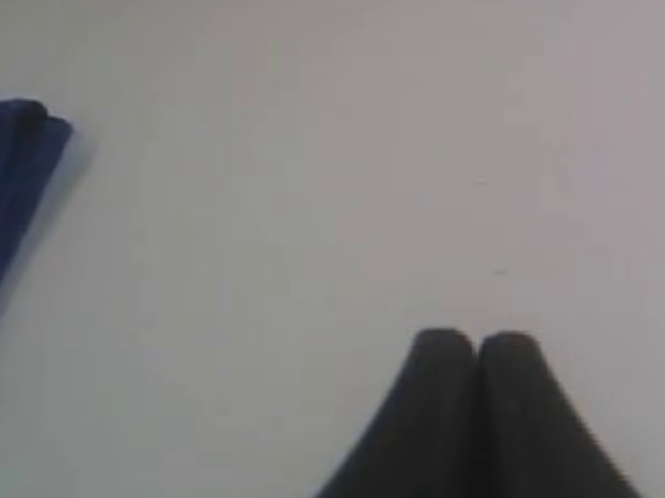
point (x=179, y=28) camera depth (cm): 50
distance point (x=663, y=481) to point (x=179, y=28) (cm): 31
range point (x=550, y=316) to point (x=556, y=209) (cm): 5
